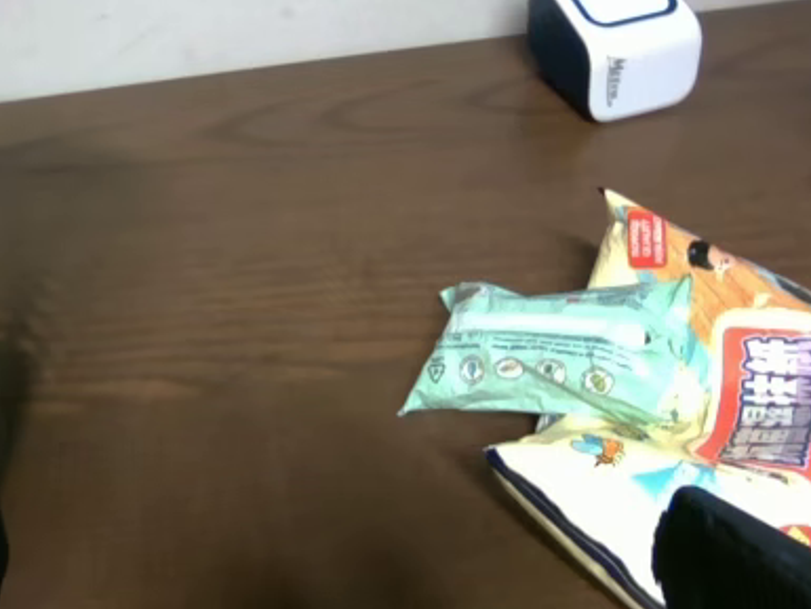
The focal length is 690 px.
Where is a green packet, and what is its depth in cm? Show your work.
Pixel: (569, 352)
Endpoints: (434, 351), (685, 351)
Span in the image = 685 - 434 = 251 px
Physical span ≈ 10.2 cm
Depth = focal length * physical span / span in the image = 690 * 10.2 / 251 = 28.0 cm
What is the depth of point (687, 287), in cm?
28.5
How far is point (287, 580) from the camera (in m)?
0.276
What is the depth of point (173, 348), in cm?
37.2
